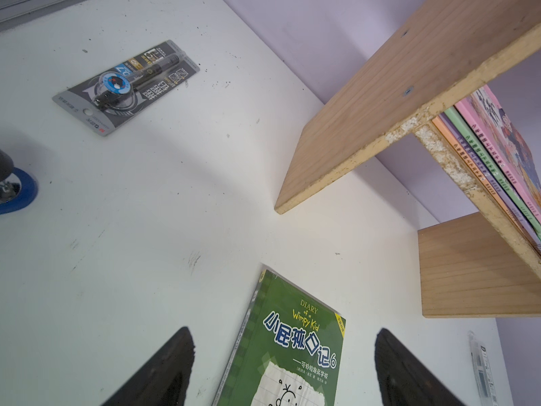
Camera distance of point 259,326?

26.2 centimetres.

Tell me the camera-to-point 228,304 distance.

26.1 centimetres.

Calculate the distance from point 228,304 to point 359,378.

22.6 centimetres.

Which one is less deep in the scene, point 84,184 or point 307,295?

Point 84,184.

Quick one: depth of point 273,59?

48.6 centimetres.

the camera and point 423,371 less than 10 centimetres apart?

Yes.

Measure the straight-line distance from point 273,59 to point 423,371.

53.7 centimetres.

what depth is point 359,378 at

31.6 centimetres.

